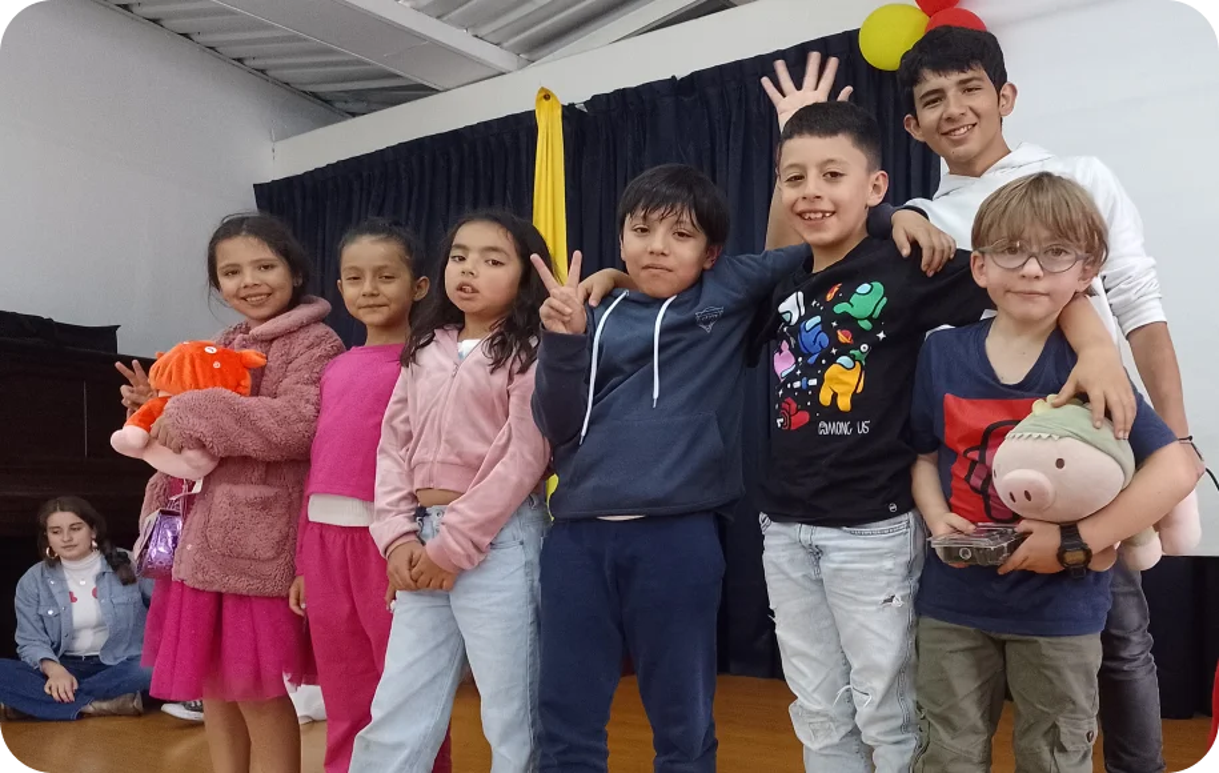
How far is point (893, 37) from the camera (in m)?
3.295
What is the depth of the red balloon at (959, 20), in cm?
310.4
